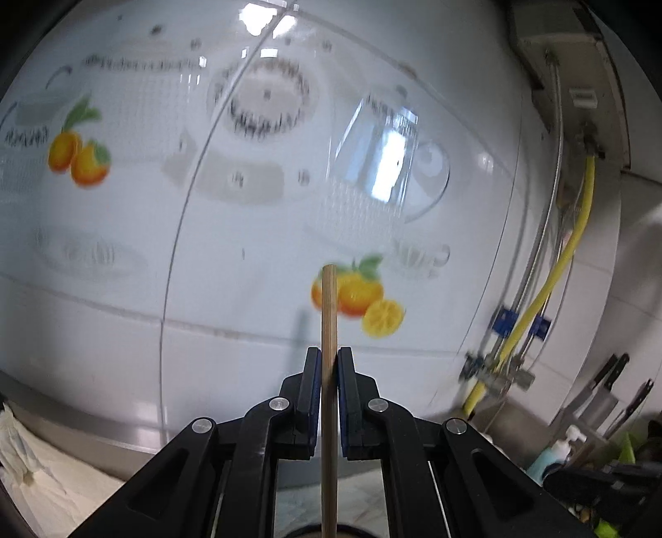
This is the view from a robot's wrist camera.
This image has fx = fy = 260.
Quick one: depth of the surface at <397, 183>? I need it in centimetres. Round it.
approximately 19 cm

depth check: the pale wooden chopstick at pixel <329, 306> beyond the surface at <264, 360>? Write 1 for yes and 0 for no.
0

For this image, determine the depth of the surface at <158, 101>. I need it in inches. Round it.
approximately 4 in

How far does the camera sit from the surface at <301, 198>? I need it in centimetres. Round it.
approximately 16 cm

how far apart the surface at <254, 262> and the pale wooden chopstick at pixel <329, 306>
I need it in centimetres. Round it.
approximately 6 cm

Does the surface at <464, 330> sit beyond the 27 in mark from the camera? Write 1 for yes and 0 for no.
0

